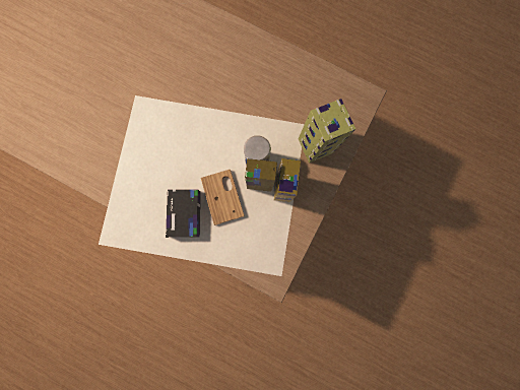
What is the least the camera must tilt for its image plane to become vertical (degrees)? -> 82
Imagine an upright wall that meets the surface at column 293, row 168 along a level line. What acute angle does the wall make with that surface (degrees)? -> 90
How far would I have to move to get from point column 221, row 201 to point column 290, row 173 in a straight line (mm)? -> 220
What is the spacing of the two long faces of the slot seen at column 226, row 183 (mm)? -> 23
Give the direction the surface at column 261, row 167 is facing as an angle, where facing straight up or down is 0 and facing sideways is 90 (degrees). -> 0
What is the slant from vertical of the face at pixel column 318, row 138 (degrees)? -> 1
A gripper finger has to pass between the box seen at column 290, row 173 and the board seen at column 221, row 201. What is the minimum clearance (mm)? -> 90
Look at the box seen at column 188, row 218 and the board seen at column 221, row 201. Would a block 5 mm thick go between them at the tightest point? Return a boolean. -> True
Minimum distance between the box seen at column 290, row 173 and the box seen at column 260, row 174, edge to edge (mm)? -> 10
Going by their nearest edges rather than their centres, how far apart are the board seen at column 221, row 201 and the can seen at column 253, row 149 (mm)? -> 45
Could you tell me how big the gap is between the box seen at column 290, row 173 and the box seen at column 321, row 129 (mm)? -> 56
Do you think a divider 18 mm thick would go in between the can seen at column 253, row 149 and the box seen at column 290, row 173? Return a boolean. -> True
